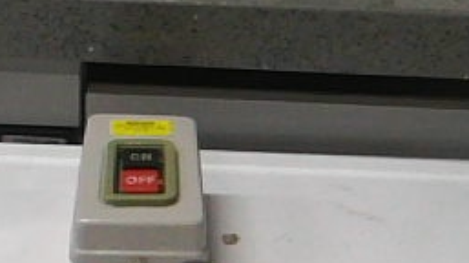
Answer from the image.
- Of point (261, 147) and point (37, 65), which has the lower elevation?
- point (261, 147)
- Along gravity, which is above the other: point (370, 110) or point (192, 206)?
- point (192, 206)
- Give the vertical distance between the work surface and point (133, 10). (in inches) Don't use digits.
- four inches
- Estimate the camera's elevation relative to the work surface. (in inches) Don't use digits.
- ten inches
